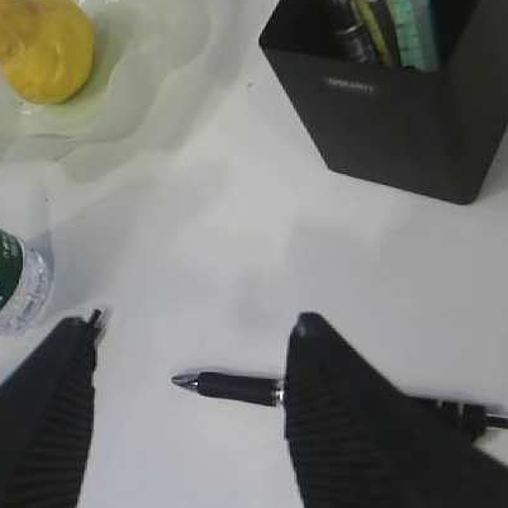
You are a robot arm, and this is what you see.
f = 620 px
Looking down the gripper's axis, the fingertips are behind the pear near (41, 44) by 0.31 metres.
The lateral shift required before the jaws line up with the pear near (41, 44) is 0.09 metres left.
